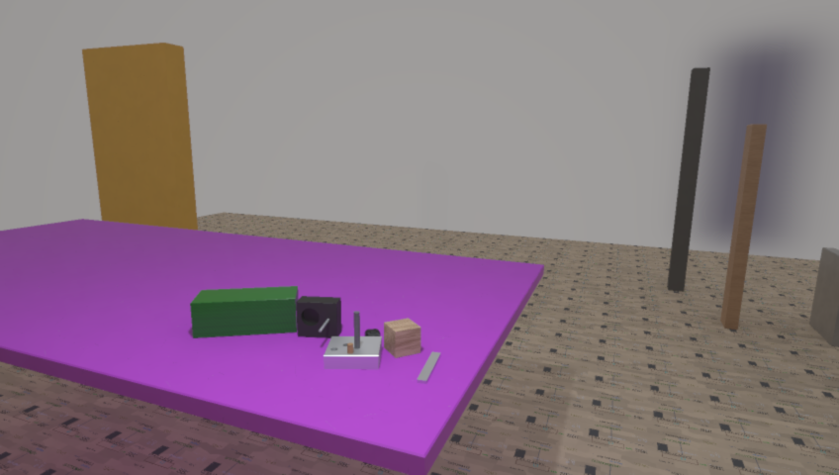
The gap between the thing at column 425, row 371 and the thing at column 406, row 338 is 2 cm.
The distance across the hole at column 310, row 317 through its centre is 3 cm.
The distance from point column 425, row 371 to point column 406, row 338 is 7 cm.
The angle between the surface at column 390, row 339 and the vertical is 0 degrees.
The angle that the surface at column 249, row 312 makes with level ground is 90 degrees.
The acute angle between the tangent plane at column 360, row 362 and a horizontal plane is 90 degrees.
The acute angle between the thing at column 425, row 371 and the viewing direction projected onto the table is 14 degrees.
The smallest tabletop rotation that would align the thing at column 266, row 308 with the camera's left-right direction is 10 degrees.
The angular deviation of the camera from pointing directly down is 79 degrees.
